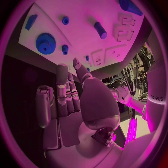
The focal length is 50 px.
<question>farther from camera: point x=82, y=43 or point x=102, y=33?</question>
<answer>Point x=82, y=43</answer>
<question>Work out how far point x=104, y=45 is from the camera's viewpoint.</question>
<answer>15.0 cm</answer>
<question>is point x=42, y=67 closer than 38 cm to the camera</question>
<answer>Yes</answer>
<question>What distance separates point x=104, y=45 from point x=106, y=69?</question>
<answer>25.2 cm</answer>
<question>Need depth of point x=106, y=69 from the camera.</question>
<answer>37.1 cm</answer>
<question>For this image, determine the depth of point x=73, y=31.</question>
<answer>8.6 cm</answer>
<question>How far apart, point to point, are point x=102, y=33 and point x=112, y=68?</question>
<answer>38.0 cm</answer>
<question>Any idea how far point x=82, y=43 is from point x=42, y=67?</question>
<answer>21.7 cm</answer>
